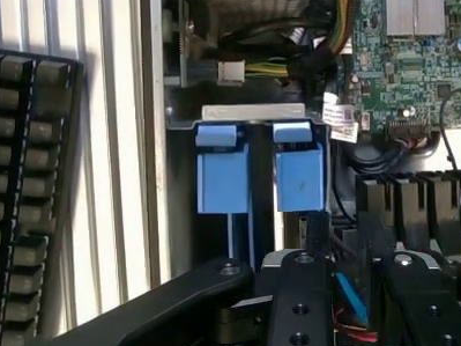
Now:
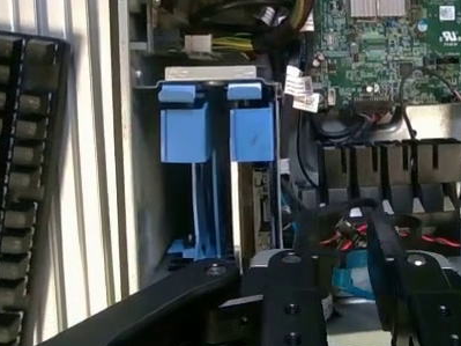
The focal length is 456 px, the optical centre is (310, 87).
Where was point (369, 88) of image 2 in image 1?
[405, 112]
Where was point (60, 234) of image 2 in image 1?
[72, 270]
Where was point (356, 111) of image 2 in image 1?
[392, 137]
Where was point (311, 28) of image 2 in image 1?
[349, 50]
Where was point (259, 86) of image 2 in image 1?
[308, 126]
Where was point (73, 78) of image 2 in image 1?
[86, 101]
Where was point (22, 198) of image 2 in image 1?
[32, 231]
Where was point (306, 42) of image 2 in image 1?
[344, 65]
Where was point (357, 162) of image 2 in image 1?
[402, 199]
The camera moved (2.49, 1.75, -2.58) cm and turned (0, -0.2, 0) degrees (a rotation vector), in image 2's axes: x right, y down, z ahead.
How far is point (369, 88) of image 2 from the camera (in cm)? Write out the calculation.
In image 1: (405, 112)
Lens distortion: small
Corrected for the turn = (405, 112) rotated by (0, 0.2, 0) degrees = (407, 112)
Shift in x = 407 − 369 = 38 px
Pixels from centre = 407 − 310 = 97 px
Depth = (focal length × move right − pixels from centre × move ahead) ÷ shift = (456 × 2.49 − 97 × (-2.58)) ÷ 38 = (1135.44 − (-250.26)) ÷ 38 = 1385.7 ÷ 38 = 36.5 cm
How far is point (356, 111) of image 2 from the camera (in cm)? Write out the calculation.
In image 1: (392, 137)
Lens distortion: small
Corrected for the turn = (392, 137) rotated by (0, 0.2, 0) degrees = (394, 137)
Shift in x = 394 − 356 = 38 px
Pixels from centre = 394 − 310 = 84 px
Depth = (focal length × move right − pixels from centre × move ahead) ÷ shift = (456 × 2.49 − 84 × (-2.58)) ÷ 38 = (1135.44 − (-216.72)) ÷ 38 = 1352.16 ÷ 38 = 35.6 cm
